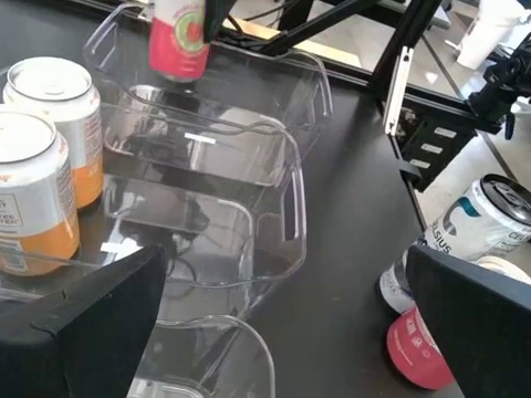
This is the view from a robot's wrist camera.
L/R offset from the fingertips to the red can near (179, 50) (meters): 0.10 to the left
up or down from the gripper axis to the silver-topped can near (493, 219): down
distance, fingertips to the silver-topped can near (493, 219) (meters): 0.22
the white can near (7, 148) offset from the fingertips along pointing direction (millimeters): 118
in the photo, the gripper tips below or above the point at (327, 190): below
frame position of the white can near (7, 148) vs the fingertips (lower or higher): higher
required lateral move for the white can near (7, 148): left
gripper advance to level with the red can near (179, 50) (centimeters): 33
